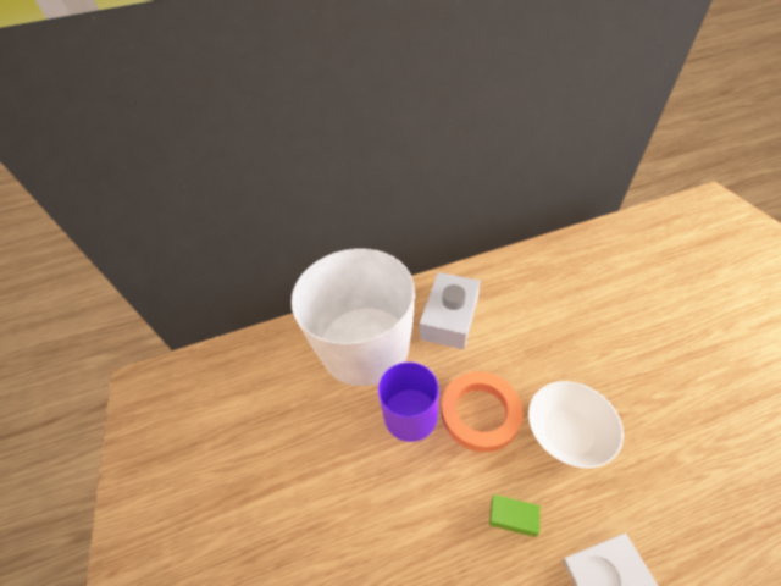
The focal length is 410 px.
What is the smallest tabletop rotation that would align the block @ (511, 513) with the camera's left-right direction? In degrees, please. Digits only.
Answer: 14
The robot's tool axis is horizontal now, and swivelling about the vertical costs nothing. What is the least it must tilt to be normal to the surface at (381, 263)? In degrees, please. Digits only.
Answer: 4
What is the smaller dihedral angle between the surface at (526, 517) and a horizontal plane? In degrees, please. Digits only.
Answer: 0
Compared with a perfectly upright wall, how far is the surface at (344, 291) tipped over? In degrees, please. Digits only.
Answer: 6
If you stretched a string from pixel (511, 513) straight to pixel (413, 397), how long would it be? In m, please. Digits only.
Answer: 0.206
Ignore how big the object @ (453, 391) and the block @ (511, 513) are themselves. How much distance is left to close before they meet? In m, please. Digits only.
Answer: 0.061
